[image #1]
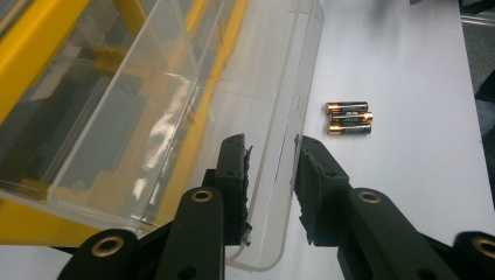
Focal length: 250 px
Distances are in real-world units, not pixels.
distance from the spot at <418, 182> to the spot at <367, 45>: 8 inches
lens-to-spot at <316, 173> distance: 3 inches
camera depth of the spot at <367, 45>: 14 inches
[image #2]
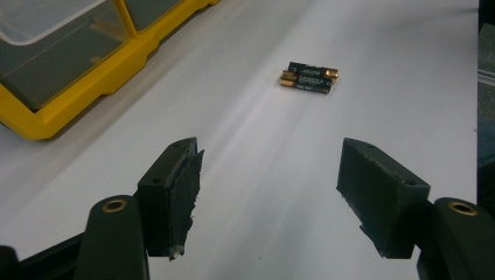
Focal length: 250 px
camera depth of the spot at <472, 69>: 11 inches
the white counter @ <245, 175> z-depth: 8 inches
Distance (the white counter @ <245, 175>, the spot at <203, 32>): 8 inches
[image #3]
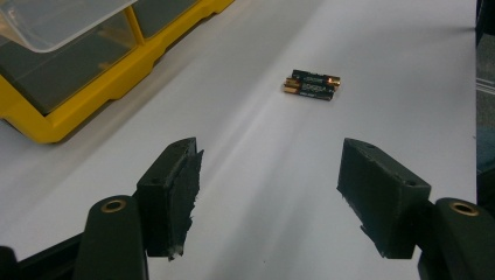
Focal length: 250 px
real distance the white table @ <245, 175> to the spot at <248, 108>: 3 inches
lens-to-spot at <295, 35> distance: 13 inches
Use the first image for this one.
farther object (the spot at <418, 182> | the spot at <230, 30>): the spot at <230, 30>
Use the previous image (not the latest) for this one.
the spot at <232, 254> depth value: 7 inches
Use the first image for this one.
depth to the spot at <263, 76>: 14 inches
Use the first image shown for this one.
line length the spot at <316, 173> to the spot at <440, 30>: 17 inches
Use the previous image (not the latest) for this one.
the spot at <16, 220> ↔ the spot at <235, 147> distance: 7 inches
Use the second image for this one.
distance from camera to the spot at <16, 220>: 7 inches
